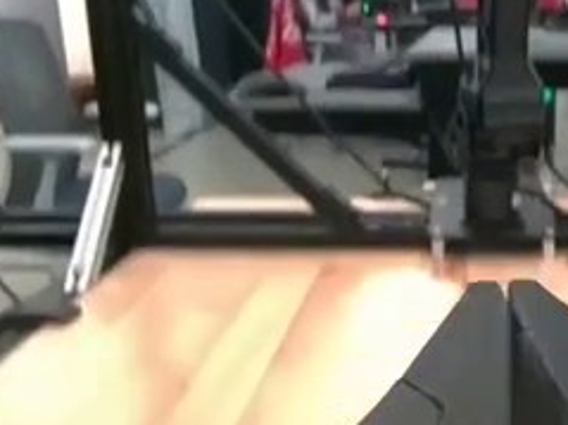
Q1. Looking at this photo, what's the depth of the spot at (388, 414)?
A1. 2.6 in

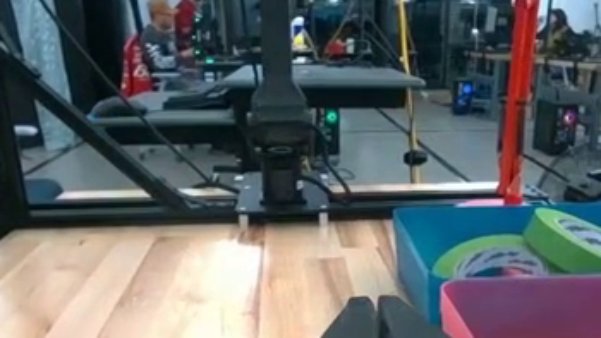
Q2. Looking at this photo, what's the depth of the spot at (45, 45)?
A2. 202.4 in

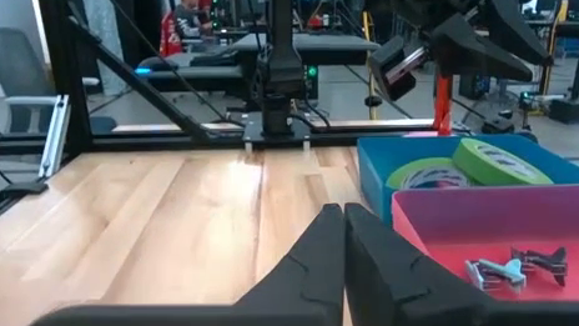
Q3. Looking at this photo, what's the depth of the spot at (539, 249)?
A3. 16.7 in

